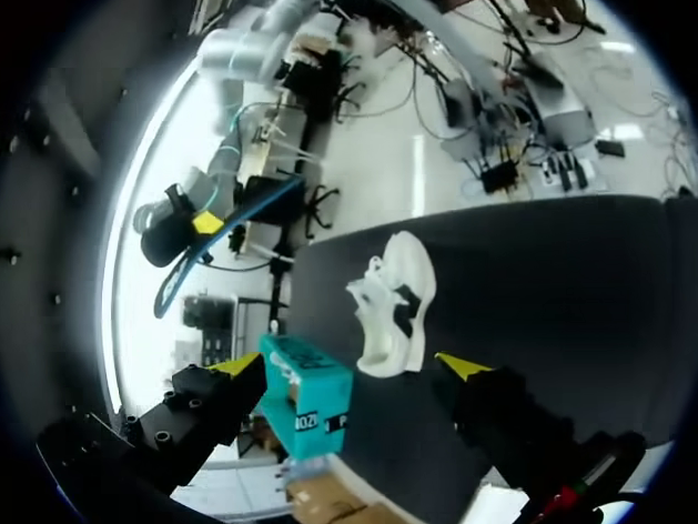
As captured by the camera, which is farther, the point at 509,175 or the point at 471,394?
the point at 509,175

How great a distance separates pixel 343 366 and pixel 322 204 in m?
2.269

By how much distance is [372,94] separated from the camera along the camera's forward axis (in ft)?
7.292

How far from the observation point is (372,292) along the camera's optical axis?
1.313ft

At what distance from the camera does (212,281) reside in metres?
2.728

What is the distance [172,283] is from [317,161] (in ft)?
10.200

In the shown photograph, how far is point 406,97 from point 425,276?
6.806 ft

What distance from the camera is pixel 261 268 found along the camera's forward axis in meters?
3.118

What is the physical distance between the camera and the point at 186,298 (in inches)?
87.25

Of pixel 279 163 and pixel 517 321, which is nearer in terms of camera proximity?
pixel 517 321

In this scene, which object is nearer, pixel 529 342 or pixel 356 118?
pixel 529 342

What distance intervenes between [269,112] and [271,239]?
72.95 inches

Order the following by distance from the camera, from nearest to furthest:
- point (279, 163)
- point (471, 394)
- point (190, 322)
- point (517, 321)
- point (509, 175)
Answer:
point (471, 394) < point (517, 321) < point (509, 175) < point (190, 322) < point (279, 163)

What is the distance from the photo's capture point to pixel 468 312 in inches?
14.32

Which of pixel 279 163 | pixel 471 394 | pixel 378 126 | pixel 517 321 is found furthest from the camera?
pixel 279 163

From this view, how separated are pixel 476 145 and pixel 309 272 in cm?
97.4

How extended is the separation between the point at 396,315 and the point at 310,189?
9.580ft

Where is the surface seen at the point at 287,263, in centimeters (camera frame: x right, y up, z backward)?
(-80.8, -2.0, -303.9)

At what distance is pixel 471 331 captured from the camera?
0.352 meters

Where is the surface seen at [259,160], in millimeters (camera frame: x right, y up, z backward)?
(-1259, 1433, -2908)

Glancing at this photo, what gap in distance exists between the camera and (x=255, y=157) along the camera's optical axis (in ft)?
10.156

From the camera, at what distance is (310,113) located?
118.46 inches

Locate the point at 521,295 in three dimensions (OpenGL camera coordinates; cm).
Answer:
(26.8, -5.1, -29.1)
